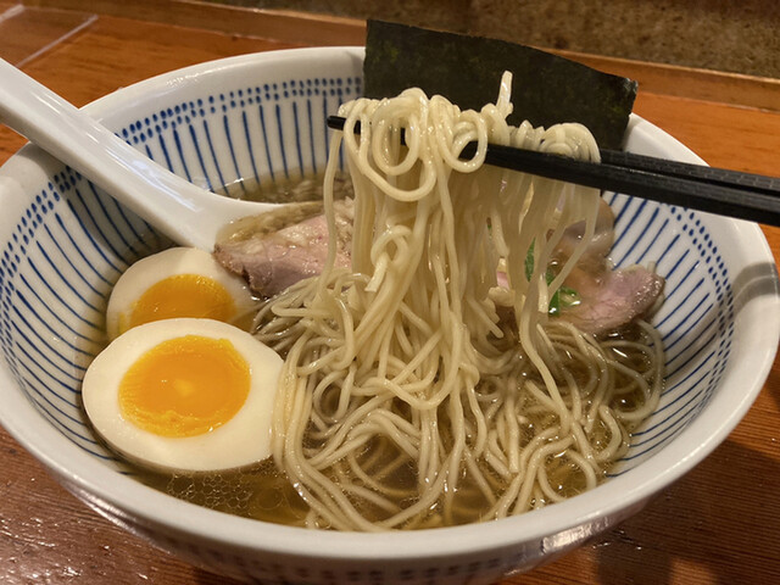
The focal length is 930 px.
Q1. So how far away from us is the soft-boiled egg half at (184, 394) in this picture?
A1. roughly 25.0 cm

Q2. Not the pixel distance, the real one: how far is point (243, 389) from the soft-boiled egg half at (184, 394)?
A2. roughly 1.6 cm

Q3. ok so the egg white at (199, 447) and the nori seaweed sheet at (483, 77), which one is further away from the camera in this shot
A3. the nori seaweed sheet

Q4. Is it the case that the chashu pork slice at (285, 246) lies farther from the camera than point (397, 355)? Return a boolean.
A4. true

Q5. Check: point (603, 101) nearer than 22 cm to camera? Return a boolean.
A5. false

